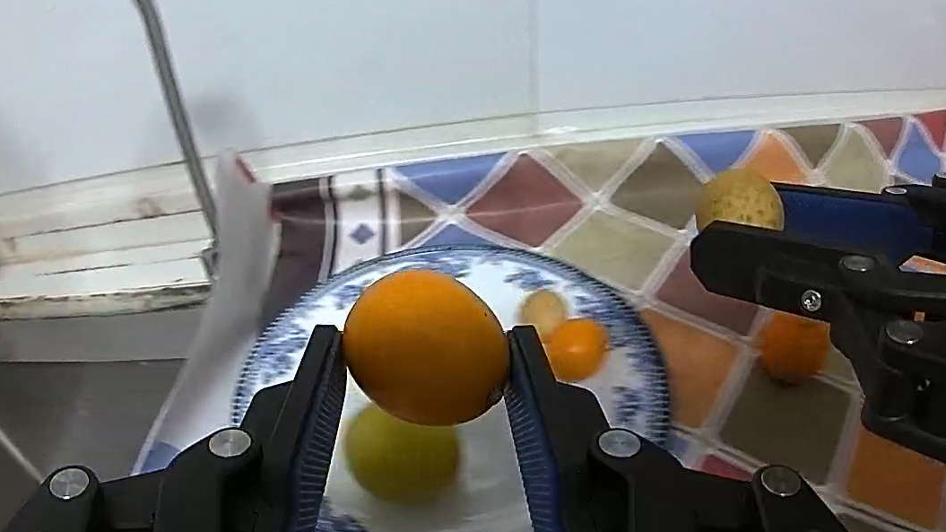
Q: Report the depth value at the small smooth orange citrus fruit located at column 576, row 350. (in m) No need to be exact.
A: 0.26 m
Q: Jaw opening for the round orange fruit located at column 427, row 350 in m? No need to be exact.
A: 0.04 m
Q: Give the depth of the round orange fruit located at column 427, row 350 relative to the camera. (in m) No need to be exact.
A: 0.10 m
